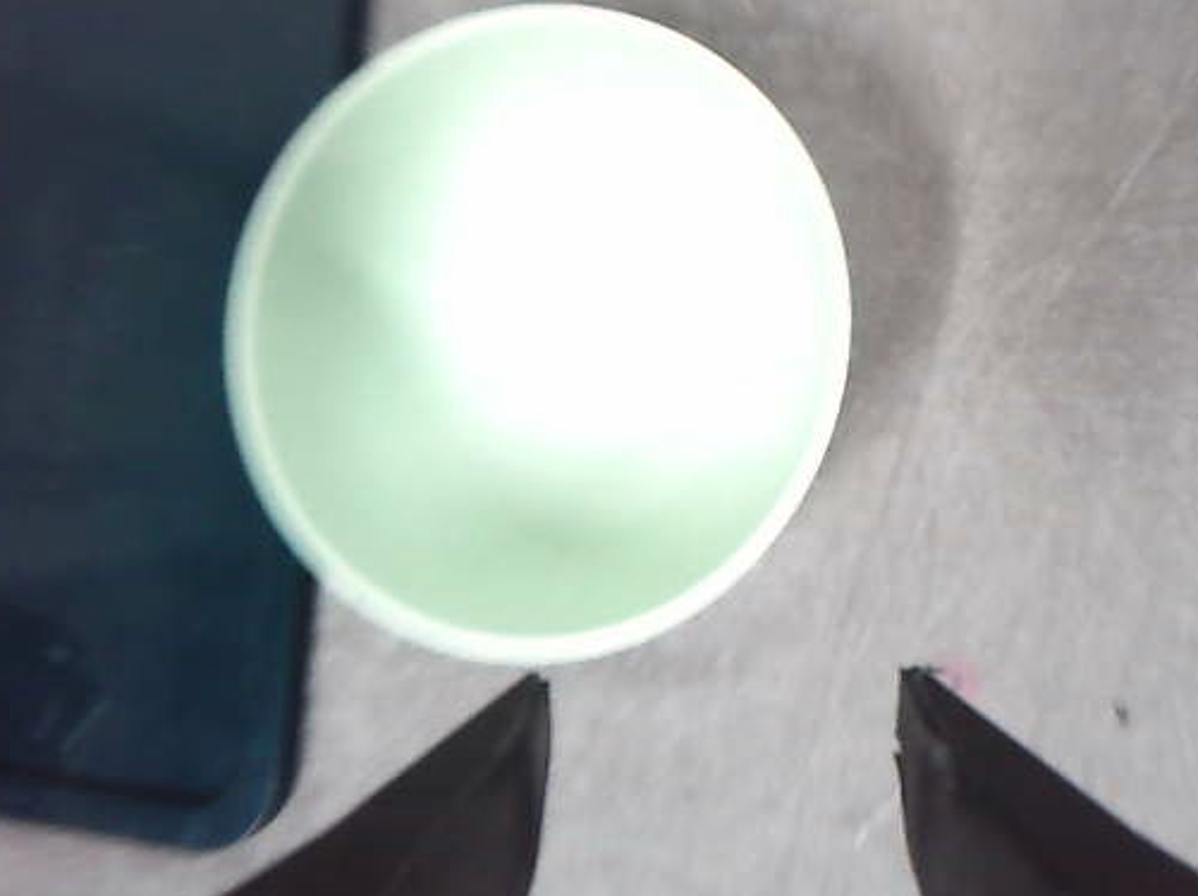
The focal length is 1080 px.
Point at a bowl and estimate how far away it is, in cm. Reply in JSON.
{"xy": [536, 314], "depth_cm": 28.8}
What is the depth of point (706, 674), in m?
0.274
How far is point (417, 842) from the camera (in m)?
0.086
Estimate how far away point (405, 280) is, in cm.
27.6
